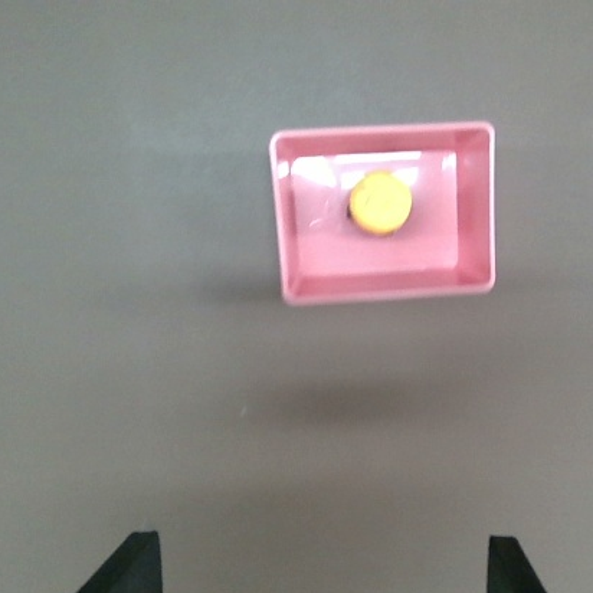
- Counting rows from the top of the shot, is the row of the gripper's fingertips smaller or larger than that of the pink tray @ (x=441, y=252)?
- Larger
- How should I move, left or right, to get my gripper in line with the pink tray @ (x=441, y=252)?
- Right
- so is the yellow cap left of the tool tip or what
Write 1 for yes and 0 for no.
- 0
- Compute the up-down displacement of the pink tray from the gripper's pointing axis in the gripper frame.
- Up 10.2 centimetres
